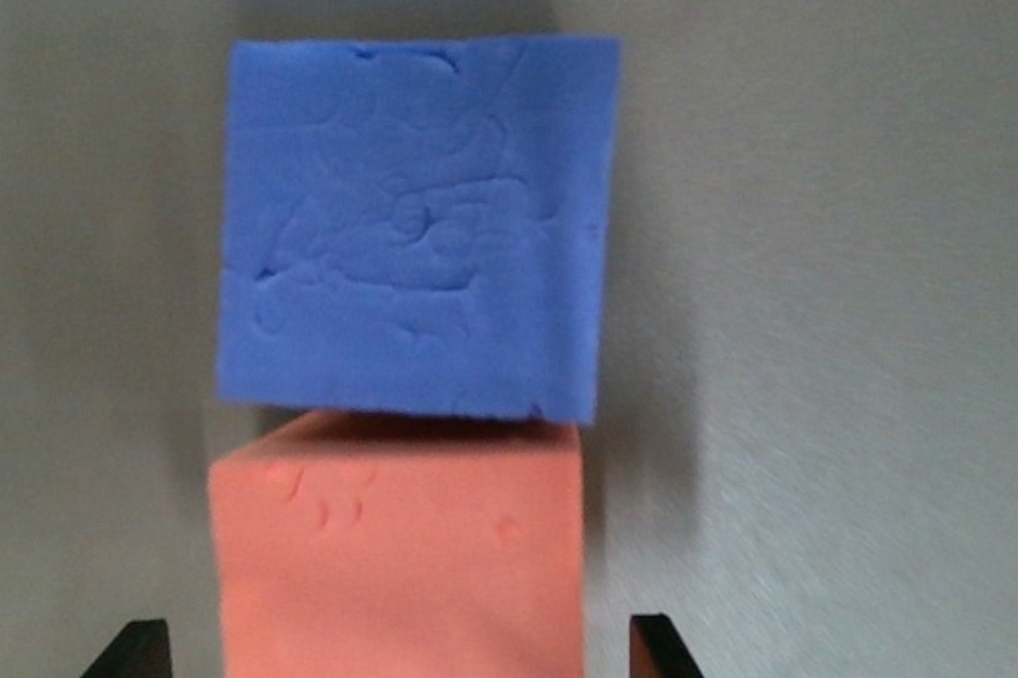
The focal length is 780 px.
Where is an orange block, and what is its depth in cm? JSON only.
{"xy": [401, 552], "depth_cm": 12.1}
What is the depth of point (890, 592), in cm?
17.1
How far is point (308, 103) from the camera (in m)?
0.120
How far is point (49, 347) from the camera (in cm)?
19.2
